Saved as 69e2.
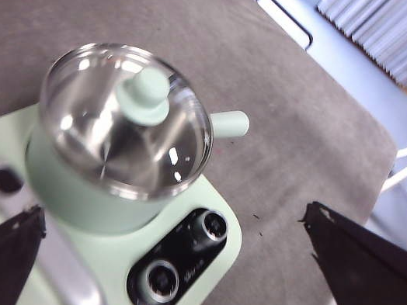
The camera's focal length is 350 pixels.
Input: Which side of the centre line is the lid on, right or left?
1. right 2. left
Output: 2.
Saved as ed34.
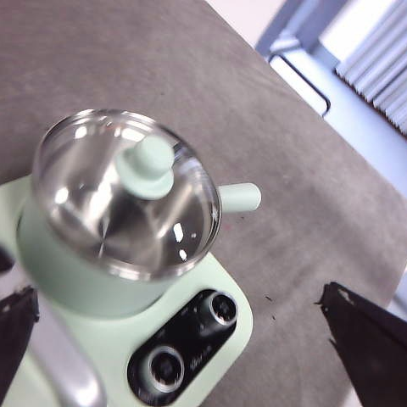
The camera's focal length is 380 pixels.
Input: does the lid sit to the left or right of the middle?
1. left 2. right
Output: 1.
